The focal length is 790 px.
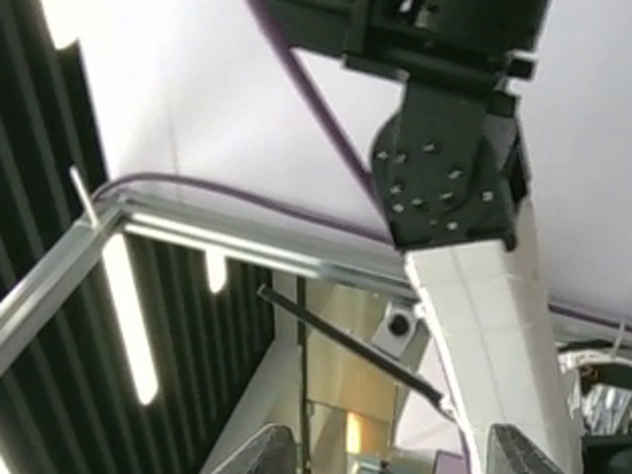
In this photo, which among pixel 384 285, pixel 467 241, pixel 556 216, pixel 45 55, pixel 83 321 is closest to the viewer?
pixel 467 241

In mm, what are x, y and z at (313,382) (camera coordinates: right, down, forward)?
(-9, 860, 4652)

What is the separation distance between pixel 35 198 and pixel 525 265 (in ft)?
8.344

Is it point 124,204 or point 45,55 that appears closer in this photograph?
point 124,204

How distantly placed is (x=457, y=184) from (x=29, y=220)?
251.7 cm

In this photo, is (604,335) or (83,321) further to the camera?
(83,321)

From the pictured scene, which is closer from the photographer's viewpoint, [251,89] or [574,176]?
[574,176]

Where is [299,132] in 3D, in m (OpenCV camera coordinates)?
(-0.013, -0.098, 0.774)

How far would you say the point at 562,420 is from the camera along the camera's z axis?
0.393 meters

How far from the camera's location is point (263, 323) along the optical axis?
429.8 centimetres

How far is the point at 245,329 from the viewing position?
166.99 inches

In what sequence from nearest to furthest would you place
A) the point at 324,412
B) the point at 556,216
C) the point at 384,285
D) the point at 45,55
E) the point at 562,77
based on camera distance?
the point at 562,77, the point at 556,216, the point at 384,285, the point at 45,55, the point at 324,412

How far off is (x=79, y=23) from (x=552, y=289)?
519 mm

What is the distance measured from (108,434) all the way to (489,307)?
10.883ft

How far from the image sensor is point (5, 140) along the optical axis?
2481 millimetres

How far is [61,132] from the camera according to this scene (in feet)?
9.098

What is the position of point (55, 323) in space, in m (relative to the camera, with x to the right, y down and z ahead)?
(-0.916, 0.314, 2.905)

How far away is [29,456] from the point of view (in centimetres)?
292.8

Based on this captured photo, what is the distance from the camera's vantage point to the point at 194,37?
754mm

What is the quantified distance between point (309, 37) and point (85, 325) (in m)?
2.929

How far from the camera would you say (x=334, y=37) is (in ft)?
1.144

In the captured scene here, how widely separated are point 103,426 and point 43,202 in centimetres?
111.0

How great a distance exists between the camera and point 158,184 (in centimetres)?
88.5
